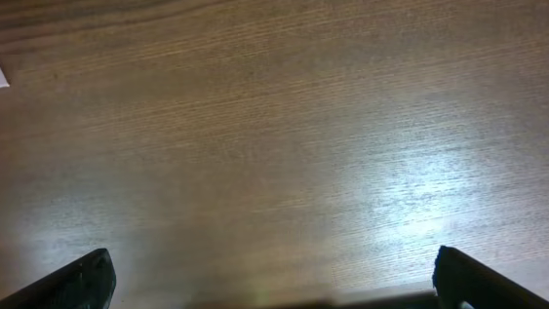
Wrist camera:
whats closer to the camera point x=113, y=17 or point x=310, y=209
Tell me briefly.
Point x=113, y=17 is the nearer one.
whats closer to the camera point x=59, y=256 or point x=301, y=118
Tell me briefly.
Point x=301, y=118 is the nearer one.
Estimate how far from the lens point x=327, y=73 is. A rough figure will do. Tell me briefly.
Around 257 millimetres.
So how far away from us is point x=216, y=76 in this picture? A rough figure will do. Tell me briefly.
Close to 257 millimetres.
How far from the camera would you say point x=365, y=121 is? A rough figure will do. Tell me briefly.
Its depth is about 271 millimetres.
